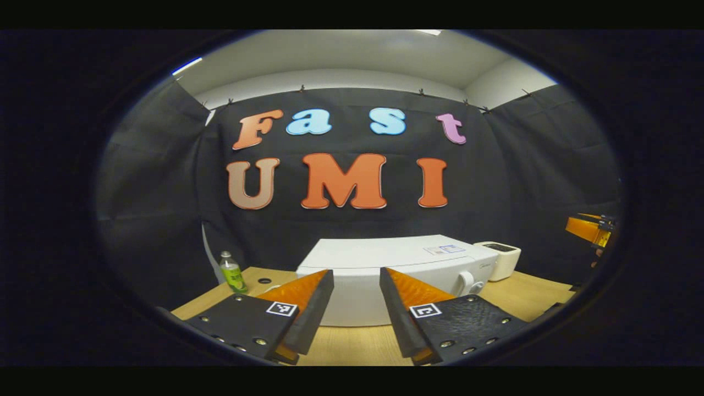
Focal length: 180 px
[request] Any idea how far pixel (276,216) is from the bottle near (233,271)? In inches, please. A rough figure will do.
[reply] Taking depth into account, pixel (276,216) and the bottle near (233,271) are 16 in apart.
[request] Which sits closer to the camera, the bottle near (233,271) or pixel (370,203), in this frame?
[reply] Between the bottle near (233,271) and pixel (370,203), the one that comes first in depth is the bottle near (233,271).
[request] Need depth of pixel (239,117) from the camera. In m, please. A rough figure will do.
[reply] Seen from the camera, pixel (239,117) lies at a depth of 0.88 m.
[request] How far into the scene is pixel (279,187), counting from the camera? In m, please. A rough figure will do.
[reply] The distance from the camera to pixel (279,187) is 0.80 m.
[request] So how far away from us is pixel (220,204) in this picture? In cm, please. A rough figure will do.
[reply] From where the picture was taken, pixel (220,204) is about 84 cm away.
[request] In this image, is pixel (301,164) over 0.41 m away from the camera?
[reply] yes
